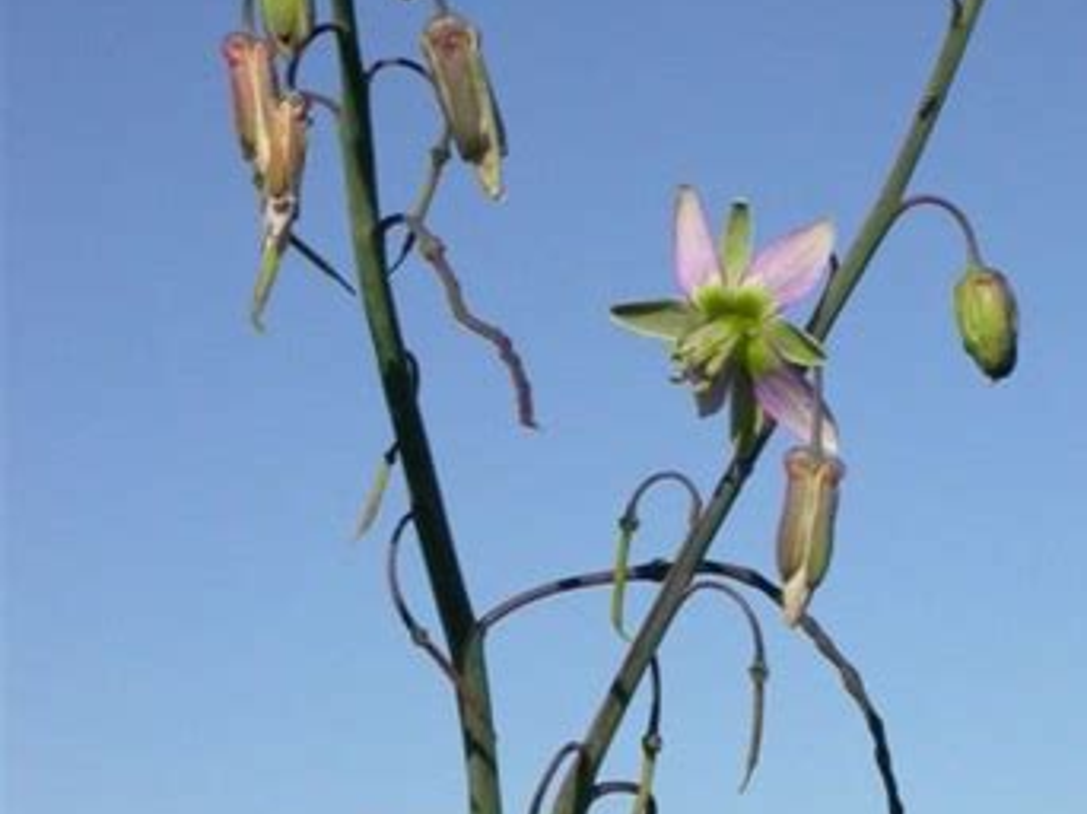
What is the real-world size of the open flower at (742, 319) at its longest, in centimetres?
1.7 cm

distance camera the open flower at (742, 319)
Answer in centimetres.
22.4 cm

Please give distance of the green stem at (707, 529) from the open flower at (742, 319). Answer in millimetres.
12 mm

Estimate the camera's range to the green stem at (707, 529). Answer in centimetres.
22.2 cm

